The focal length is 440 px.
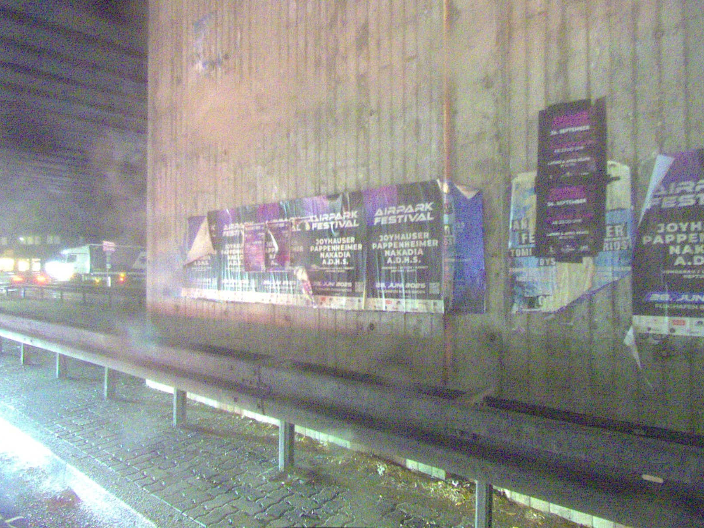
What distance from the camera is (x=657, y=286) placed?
7.15ft

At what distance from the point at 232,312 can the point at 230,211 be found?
91cm

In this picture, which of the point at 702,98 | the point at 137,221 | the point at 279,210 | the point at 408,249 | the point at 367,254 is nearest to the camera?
the point at 702,98

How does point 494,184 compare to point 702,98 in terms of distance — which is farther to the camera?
point 494,184

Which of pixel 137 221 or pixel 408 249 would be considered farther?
pixel 137 221

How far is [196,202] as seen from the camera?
438 cm

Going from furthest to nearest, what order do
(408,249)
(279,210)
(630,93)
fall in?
(279,210), (408,249), (630,93)

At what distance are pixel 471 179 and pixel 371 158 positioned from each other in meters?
0.74

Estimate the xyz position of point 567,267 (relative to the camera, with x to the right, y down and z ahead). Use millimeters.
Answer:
(1142, 20, 2405)

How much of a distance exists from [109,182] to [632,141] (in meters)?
18.7

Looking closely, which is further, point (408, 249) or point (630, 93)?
point (408, 249)

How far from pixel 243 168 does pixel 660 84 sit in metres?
3.03

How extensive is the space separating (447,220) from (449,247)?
164mm

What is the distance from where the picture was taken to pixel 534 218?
2494 mm

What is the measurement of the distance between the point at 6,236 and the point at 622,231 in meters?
72.1

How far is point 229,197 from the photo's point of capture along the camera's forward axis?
13.3 feet

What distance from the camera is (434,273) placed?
112 inches

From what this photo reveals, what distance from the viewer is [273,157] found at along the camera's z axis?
147 inches

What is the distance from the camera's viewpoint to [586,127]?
2362 millimetres

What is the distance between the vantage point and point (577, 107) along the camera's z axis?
2.38 m

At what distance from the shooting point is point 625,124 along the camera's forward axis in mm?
2251

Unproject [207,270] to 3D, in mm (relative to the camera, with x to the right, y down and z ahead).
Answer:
(-1421, 59, 4214)

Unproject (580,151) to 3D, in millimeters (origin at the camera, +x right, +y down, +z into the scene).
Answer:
(1185, -571, 2357)
